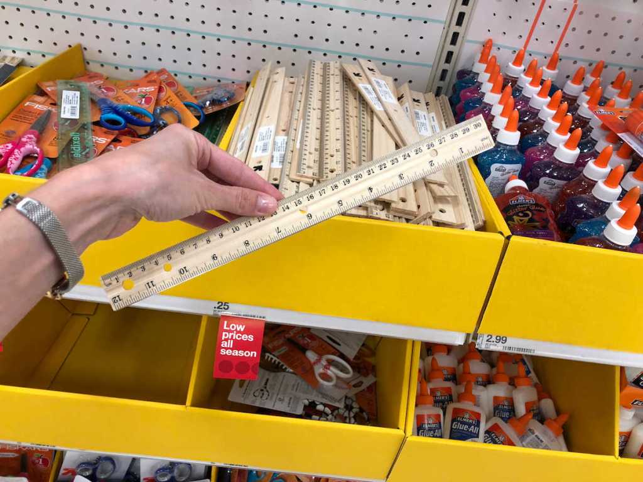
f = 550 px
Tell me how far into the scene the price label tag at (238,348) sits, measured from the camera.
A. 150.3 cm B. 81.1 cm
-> B
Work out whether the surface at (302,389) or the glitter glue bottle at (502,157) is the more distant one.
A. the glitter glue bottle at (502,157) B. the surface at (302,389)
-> B
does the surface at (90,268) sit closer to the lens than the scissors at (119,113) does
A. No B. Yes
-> B
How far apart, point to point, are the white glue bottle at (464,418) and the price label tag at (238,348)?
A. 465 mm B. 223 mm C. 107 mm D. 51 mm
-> A
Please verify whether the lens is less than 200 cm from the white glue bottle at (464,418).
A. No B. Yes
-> B
